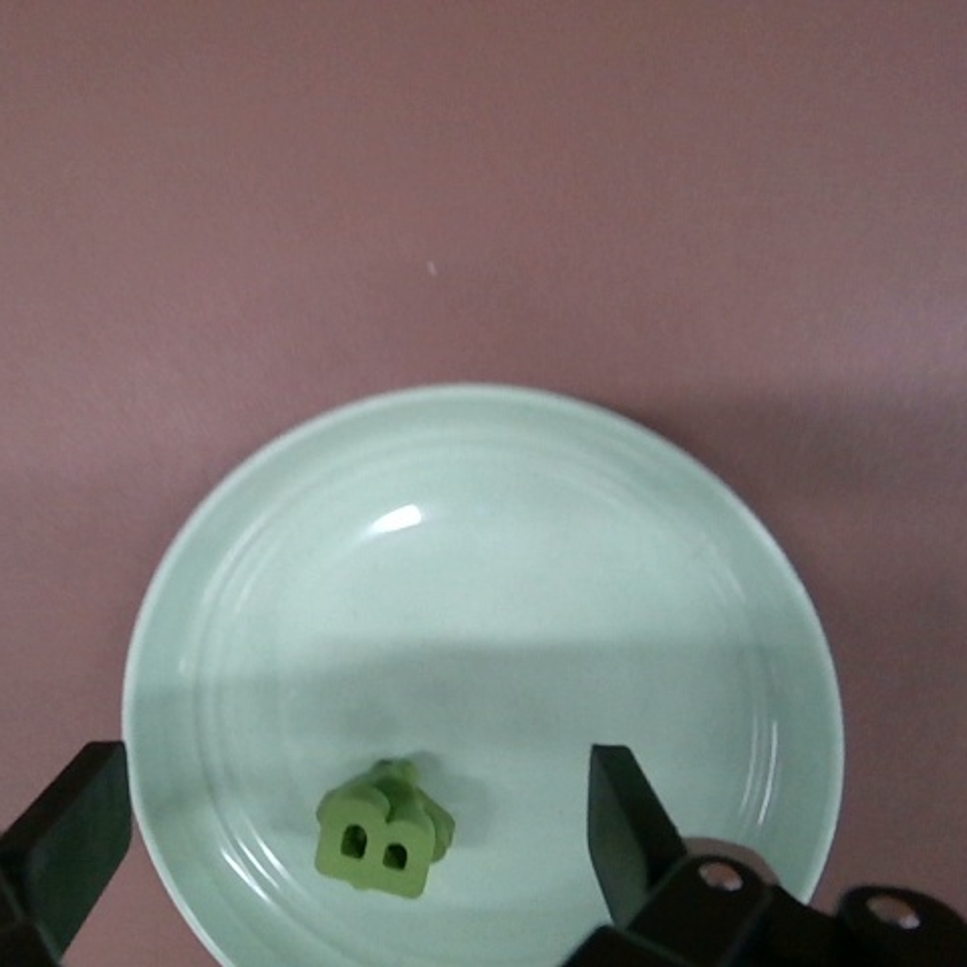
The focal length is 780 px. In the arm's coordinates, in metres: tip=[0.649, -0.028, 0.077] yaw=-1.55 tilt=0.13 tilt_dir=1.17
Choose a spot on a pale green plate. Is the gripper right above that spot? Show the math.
Pale green plate: at (478, 583)
Going straight down, the gripper lands at: (404, 685)
Gap right in the picture: about 0.024 m
Gap up in the picture: about 0.032 m
Picture right, in the arm's axes = (cos(yaw), sin(yaw)) = (cos(-1.55), sin(-1.55)) = (0.021, -1.000)
Picture up, in the arm's axes = (-sin(yaw), cos(yaw)) = (1.000, 0.021)
Move = gap right * picture right + gap up * picture up = 0.024 * (0.021, -1.000) + 0.032 * (1.000, 0.021) = (0.033, -0.023) m
Goal = tip + move = (0.649, -0.028) + (0.033, -0.023) = (0.682, -0.051) m
Length of the move = sqrt(0.033^2 + (-0.023)^2) = 0.040 m
Lined up (within 0.02 m)? 0.040 >= 0.02, so no
